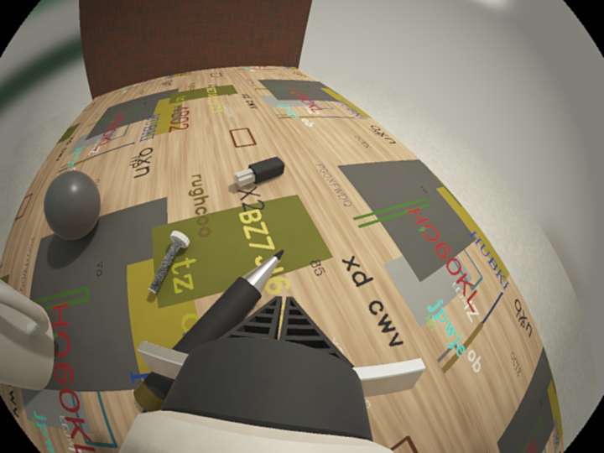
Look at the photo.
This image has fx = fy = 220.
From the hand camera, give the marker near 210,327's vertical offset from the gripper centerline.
Down by 0.5 centimetres.
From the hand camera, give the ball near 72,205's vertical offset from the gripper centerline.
Up by 6.0 centimetres.
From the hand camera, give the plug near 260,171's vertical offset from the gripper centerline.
Up by 6.5 centimetres.
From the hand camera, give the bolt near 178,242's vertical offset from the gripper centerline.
Up by 2.3 centimetres.
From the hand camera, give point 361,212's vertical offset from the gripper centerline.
Up by 2.9 centimetres.
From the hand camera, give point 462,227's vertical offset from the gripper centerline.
Up by 1.0 centimetres.
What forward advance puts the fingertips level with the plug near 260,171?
8.5 centimetres.
